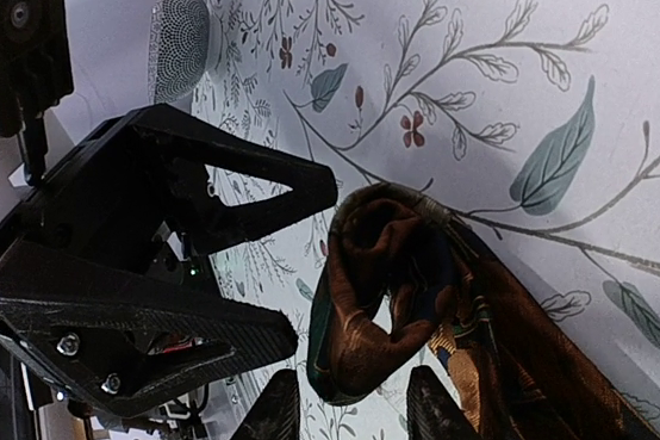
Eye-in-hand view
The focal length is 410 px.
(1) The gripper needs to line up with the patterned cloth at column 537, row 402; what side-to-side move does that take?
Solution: Right by 4.6 centimetres
